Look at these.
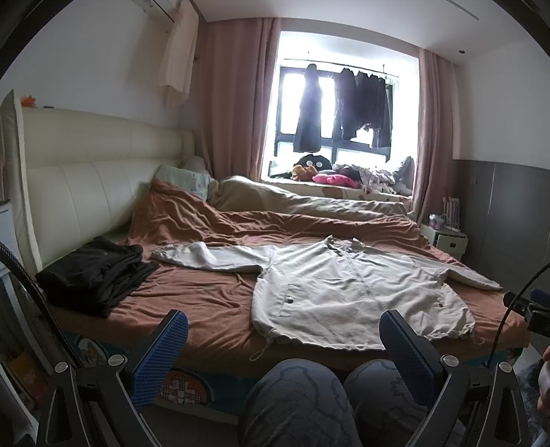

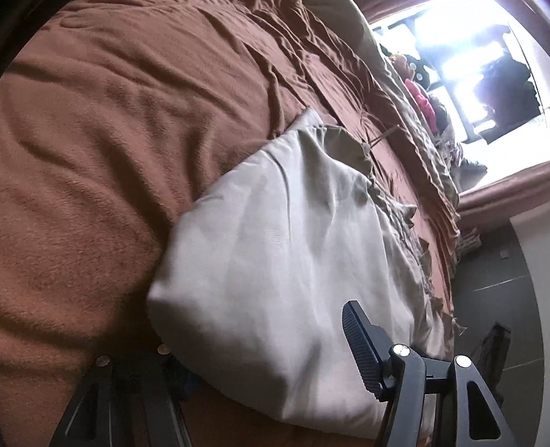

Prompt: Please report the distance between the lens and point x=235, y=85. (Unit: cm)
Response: 18.3 centimetres

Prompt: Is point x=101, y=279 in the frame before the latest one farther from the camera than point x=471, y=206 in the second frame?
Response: nope

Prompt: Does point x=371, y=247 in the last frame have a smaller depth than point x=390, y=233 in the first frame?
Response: yep

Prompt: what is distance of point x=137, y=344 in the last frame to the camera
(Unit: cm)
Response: 7.4 centimetres

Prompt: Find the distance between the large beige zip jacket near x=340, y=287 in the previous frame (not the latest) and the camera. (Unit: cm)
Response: 64.2 centimetres

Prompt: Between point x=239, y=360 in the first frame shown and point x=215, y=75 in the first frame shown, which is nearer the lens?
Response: point x=239, y=360 in the first frame shown

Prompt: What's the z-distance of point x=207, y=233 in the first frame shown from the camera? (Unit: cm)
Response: 107.6 centimetres

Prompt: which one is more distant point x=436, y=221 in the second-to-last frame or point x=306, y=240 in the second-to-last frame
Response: point x=436, y=221 in the second-to-last frame

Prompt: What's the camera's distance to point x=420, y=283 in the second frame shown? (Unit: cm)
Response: 28.1 centimetres

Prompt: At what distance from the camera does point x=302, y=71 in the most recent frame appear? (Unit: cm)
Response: 34.0 centimetres

